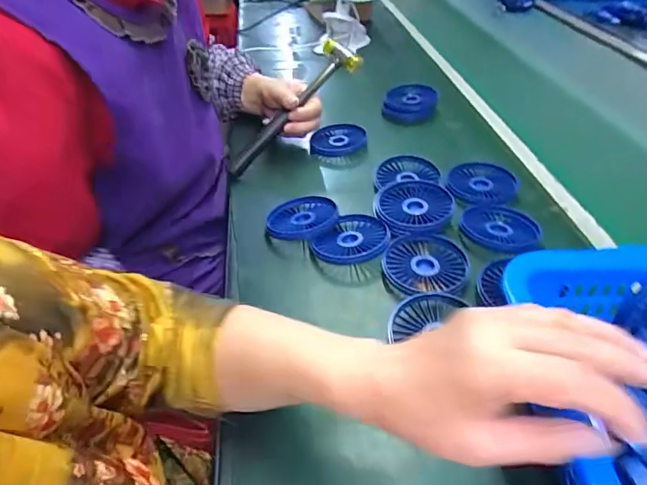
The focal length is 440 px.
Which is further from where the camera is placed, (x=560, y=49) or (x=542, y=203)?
(x=560, y=49)

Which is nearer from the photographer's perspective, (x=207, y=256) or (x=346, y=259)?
(x=346, y=259)

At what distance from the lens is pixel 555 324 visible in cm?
22.0

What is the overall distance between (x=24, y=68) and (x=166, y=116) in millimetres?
149

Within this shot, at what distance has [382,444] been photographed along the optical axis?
0.335m

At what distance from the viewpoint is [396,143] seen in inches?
30.36

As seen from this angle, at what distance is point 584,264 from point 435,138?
46.9 cm

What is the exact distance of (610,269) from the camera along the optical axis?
327 millimetres

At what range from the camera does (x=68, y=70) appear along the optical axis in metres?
0.380

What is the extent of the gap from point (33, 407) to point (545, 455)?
23.2 cm

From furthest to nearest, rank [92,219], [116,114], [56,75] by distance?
[92,219], [116,114], [56,75]

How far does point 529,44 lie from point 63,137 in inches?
49.09

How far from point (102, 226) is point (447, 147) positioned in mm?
543

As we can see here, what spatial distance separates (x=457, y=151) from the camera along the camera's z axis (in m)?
0.739

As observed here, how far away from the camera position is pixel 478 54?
4.210 feet

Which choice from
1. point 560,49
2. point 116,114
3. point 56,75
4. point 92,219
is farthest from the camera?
point 560,49

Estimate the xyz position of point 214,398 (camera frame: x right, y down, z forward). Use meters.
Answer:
(-0.078, 0.111, 0.312)

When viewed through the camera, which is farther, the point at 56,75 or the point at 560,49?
the point at 560,49

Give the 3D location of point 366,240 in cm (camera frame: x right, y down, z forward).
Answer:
(4.8, -0.2, 49.0)

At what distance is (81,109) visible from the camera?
1.323ft

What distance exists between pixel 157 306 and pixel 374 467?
0.198m

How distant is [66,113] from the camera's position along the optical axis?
1.305ft

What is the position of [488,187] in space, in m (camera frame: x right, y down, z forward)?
(0.213, -0.071, 0.566)
